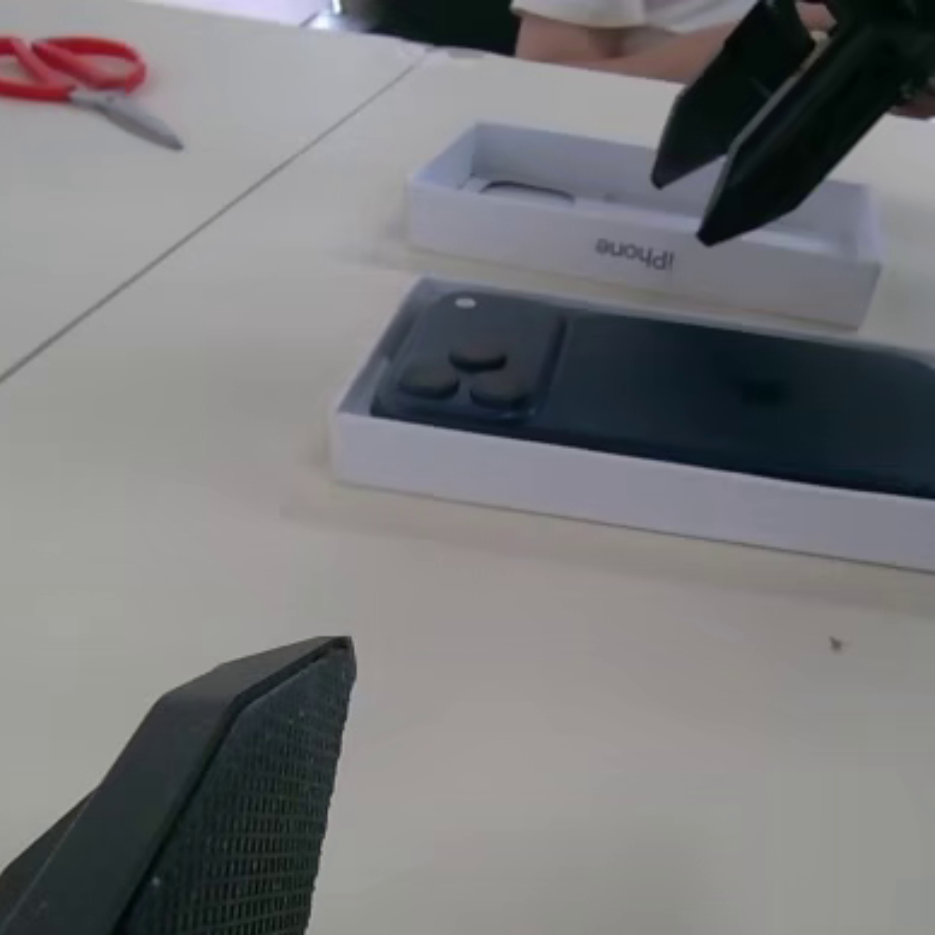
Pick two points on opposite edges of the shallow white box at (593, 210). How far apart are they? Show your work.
True size ~ 18.3 cm
Edge pixels: (411, 178), (881, 261)
Size in pixels = sqrt((881 - 411)**2 + (261 - 178)**2) = 477 px
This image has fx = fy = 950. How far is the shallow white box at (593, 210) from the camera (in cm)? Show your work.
Depth = focal length * true size / size in pixels = 950 * 18.3 / 477 = 36.4 cm
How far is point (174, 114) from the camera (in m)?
0.463
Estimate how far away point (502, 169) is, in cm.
42.7
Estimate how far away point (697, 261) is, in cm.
35.3
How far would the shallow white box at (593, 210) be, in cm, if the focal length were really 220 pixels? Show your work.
Depth = focal length * true size / size in pixels = 220 * 18.3 / 477 = 8.4 cm
